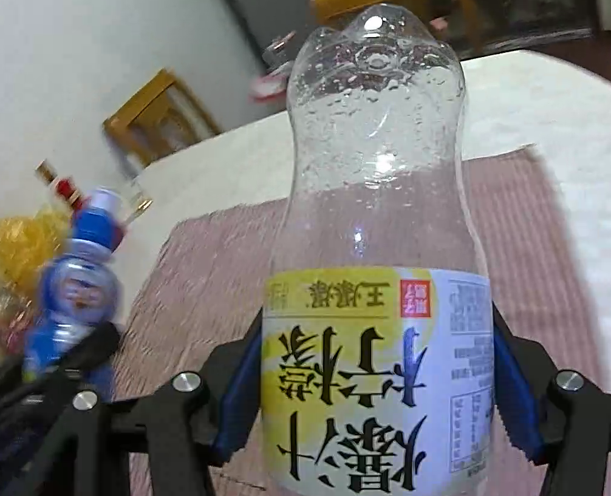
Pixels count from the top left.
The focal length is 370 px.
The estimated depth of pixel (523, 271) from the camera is 293 mm.
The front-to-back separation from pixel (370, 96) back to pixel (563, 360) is 127 mm.
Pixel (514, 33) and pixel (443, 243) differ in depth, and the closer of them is pixel (443, 243).
